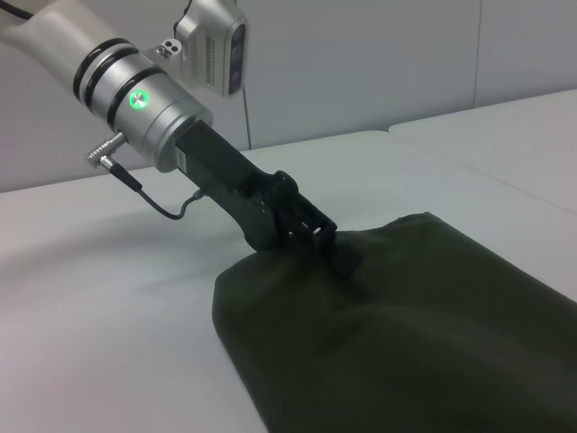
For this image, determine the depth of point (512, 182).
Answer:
61 centimeters
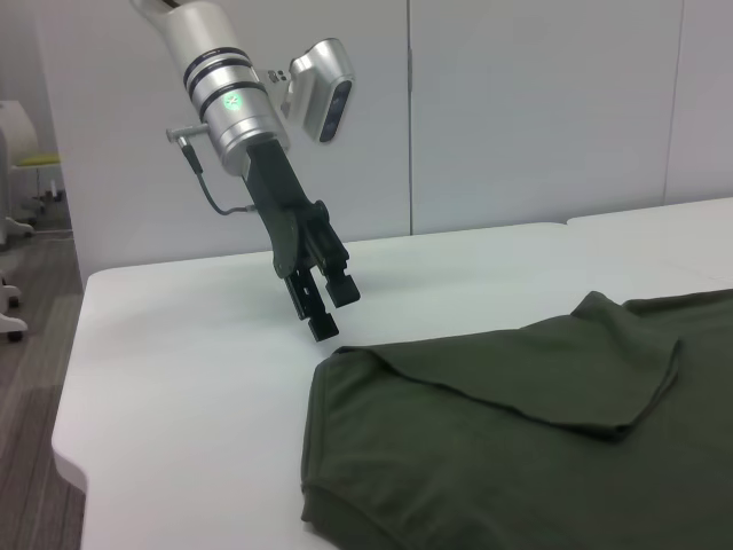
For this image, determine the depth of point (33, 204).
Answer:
366 centimeters
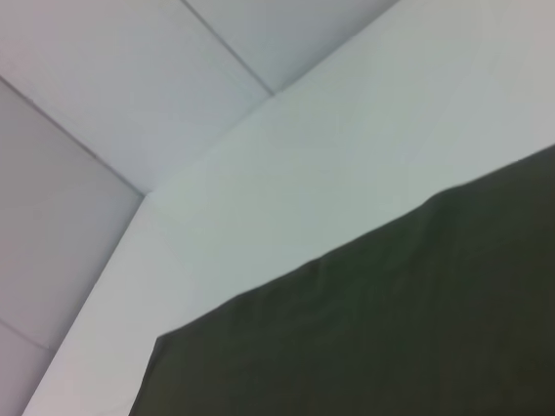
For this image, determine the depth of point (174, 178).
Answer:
120 centimeters
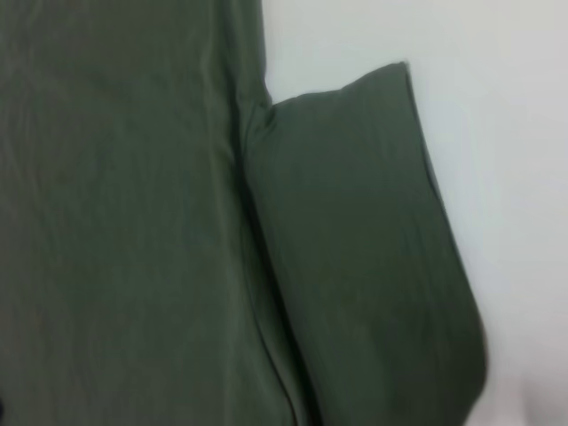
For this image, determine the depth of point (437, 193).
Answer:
23 centimeters
